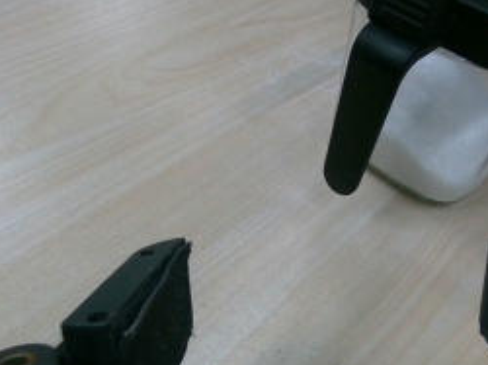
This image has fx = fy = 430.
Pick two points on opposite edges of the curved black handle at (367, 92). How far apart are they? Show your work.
Real span: about 5.4 cm
Opposite edges: (324, 174), (398, 35)
Apparent span = sqrt((398 - 324)^2 + (174 - 35)^2) = 157 px
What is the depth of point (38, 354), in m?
0.064
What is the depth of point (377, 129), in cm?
13.6
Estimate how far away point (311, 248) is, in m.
0.166
